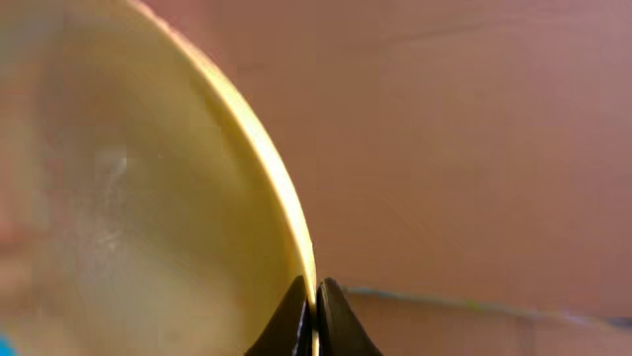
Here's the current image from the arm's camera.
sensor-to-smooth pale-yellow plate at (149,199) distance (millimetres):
124
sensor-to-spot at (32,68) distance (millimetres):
125
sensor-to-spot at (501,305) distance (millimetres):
510
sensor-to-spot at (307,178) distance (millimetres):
642
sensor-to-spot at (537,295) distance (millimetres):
485
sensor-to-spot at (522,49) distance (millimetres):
397
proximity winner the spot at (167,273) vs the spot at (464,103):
spot at (167,273)
